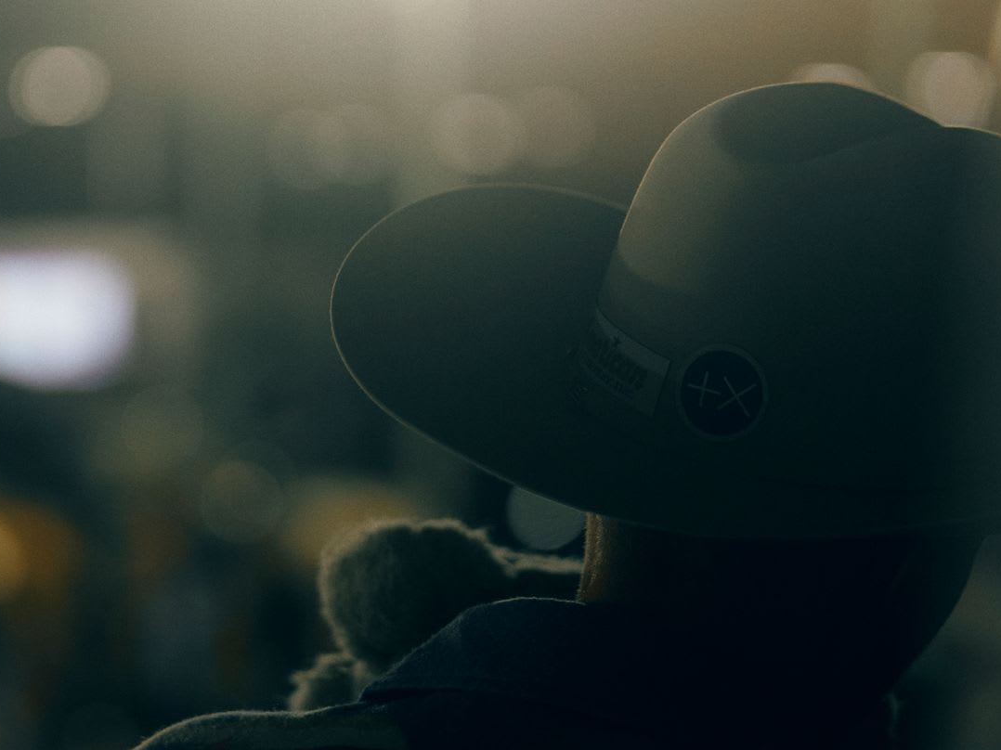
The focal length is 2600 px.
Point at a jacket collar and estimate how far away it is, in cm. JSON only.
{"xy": [665, 690], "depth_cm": 105.7}
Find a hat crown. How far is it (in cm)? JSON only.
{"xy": [842, 282], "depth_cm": 111.8}
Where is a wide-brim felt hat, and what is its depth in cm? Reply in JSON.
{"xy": [738, 331], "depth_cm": 112.2}
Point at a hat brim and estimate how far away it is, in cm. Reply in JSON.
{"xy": [517, 420], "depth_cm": 117.2}
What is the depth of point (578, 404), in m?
1.178
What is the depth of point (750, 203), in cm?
113.1
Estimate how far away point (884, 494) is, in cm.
111.6
